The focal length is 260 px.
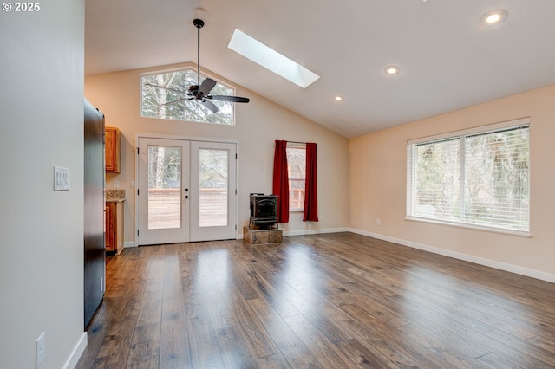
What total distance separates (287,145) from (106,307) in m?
4.62

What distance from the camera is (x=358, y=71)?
398 centimetres

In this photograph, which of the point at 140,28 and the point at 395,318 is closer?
the point at 395,318

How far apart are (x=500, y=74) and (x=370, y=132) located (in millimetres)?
2828

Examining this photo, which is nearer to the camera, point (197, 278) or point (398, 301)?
point (398, 301)

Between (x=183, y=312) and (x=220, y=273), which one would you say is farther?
(x=220, y=273)

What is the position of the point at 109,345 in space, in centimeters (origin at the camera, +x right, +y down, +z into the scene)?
(-123, 118, 189)

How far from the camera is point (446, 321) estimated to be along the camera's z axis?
7.32 ft

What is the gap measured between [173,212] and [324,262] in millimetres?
3105

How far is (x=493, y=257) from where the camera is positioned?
3.75 m

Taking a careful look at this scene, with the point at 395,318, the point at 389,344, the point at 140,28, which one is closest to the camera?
the point at 389,344

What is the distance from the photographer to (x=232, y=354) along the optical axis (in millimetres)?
1792

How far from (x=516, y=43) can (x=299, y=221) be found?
468 centimetres

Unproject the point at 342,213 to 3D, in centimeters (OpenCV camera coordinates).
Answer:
(168, 75, 669)

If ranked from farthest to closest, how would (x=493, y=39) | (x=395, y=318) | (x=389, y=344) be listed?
(x=493, y=39)
(x=395, y=318)
(x=389, y=344)

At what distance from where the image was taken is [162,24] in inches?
148

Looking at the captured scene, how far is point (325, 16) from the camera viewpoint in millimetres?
3117

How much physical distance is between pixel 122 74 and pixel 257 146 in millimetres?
2930

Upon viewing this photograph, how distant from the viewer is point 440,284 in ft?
10.1

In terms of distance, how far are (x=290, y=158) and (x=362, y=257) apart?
2.90 m

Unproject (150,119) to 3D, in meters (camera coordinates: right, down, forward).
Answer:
(-2.49, -1.28, 5.04)

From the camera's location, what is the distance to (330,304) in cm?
256

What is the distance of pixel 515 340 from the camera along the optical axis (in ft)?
6.41
